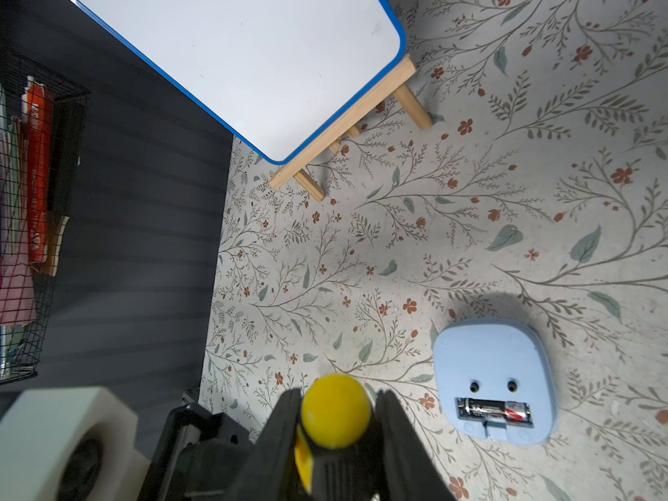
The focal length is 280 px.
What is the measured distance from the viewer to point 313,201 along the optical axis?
0.453 meters

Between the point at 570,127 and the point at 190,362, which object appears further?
the point at 190,362

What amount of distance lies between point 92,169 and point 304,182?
1.331ft

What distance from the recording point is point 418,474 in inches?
2.38

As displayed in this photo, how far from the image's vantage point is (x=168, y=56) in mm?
275

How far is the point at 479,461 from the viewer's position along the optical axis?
26.9 centimetres

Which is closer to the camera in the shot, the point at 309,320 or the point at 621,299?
the point at 621,299

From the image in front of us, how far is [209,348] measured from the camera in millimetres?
596

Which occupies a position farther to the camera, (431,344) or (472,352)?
(431,344)

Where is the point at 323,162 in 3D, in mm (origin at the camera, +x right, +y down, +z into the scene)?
(-17, -132, 449)

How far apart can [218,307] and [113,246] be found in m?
0.217

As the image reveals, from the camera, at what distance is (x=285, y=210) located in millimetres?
494

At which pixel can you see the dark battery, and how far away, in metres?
(492,410), 0.236 metres

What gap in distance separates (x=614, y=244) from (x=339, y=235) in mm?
292

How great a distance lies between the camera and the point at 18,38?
0.440 meters

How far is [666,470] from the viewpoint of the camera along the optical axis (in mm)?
195

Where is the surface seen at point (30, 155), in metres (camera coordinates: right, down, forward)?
(-0.366, -0.108, 0.348)

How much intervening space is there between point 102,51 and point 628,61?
75.0cm
